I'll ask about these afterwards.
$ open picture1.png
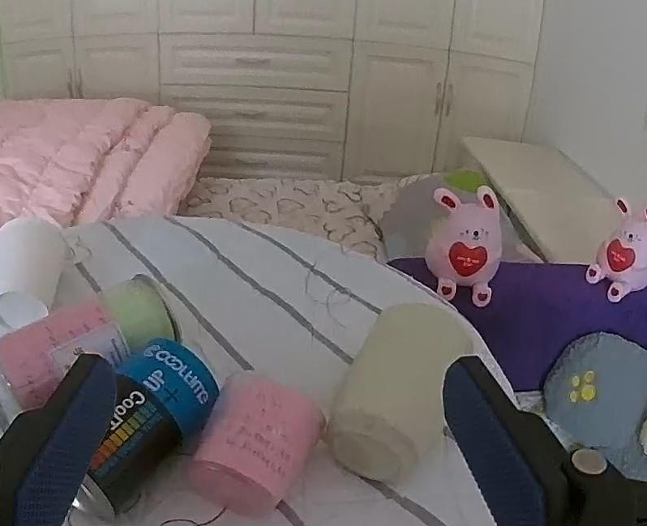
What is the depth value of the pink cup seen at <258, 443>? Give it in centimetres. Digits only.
25.8
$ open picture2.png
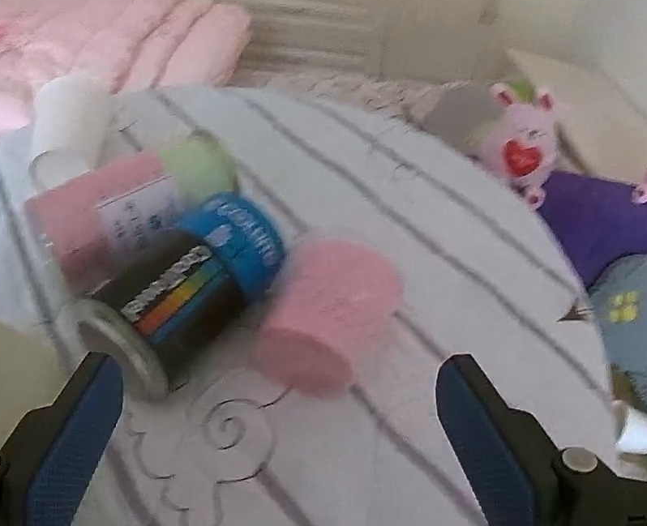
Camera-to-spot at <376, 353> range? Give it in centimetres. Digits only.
28.4
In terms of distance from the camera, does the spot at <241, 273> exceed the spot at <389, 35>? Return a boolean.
false
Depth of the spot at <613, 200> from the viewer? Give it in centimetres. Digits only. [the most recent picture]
70.2
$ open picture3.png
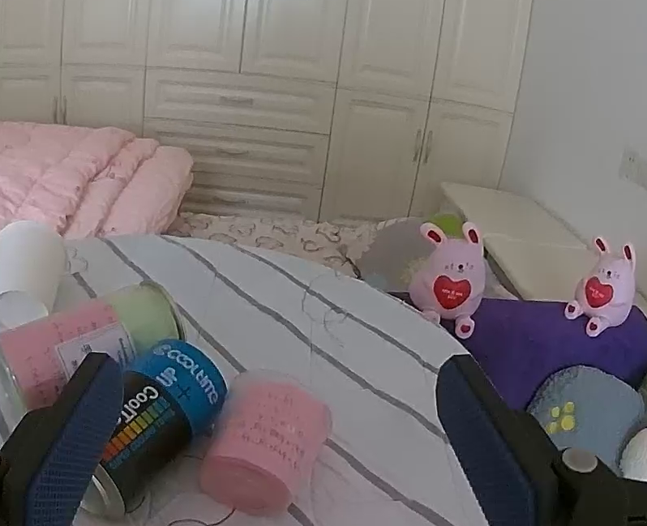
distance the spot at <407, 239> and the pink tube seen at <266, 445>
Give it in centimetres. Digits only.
115.1
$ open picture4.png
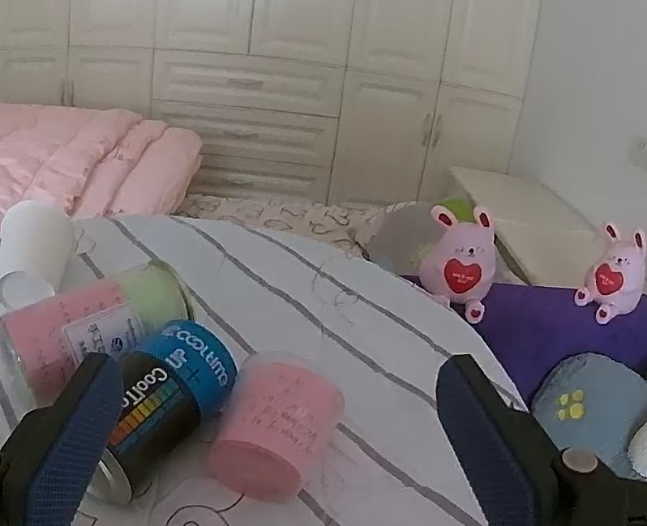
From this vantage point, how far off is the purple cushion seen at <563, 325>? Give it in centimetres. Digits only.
75.9
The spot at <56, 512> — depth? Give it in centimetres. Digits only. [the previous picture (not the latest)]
7.3
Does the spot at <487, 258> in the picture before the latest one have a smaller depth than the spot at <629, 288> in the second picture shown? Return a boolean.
false
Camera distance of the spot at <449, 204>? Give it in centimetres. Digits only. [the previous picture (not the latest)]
171.4
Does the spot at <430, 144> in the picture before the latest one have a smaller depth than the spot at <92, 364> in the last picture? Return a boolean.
false
